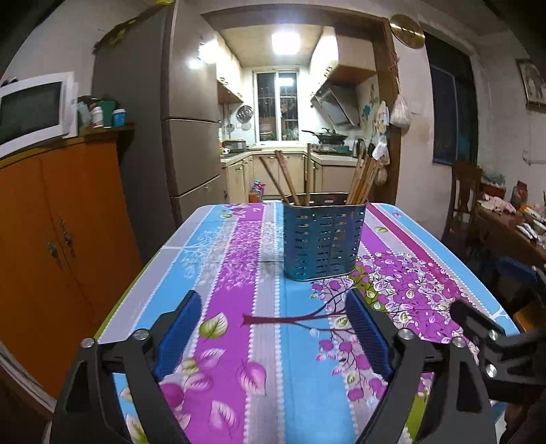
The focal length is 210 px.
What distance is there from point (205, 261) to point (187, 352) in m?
0.23

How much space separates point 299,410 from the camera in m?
0.17

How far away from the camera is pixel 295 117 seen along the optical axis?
329.9cm

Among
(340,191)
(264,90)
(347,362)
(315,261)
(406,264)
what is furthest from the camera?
(264,90)

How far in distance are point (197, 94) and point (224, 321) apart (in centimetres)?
109.1

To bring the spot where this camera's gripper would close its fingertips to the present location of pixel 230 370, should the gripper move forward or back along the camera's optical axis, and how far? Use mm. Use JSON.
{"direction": "forward", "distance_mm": 87}

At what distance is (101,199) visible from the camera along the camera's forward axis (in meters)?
0.63

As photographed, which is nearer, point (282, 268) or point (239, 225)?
point (282, 268)

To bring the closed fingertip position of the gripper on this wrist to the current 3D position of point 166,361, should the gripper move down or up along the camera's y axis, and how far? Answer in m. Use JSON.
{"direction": "down", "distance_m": 0.017}

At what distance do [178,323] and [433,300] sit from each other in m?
0.40

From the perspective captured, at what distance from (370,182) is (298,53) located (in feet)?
10.22

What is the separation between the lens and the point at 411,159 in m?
1.31

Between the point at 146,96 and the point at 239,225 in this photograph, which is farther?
the point at 146,96

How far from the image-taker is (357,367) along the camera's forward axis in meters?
0.21

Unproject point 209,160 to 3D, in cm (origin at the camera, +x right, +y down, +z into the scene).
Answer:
(-36.4, -41.6, 113.0)

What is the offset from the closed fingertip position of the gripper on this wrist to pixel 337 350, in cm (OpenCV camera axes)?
(8.7, 12.1, 10.6)

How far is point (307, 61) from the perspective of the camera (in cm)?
251.8

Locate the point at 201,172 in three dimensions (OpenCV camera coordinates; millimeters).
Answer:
(-376, -320, 1048)

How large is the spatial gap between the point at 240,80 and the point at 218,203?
2601mm

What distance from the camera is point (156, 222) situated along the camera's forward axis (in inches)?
35.85

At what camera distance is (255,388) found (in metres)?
0.20

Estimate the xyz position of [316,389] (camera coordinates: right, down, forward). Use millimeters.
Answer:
(51, 181, 190)

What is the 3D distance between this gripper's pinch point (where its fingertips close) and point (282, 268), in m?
0.28

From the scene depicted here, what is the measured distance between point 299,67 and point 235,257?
3.72m

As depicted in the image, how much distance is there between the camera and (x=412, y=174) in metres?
1.36

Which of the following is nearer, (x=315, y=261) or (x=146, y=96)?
(x=315, y=261)

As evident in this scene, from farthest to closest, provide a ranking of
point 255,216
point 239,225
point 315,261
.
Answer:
1. point 255,216
2. point 239,225
3. point 315,261
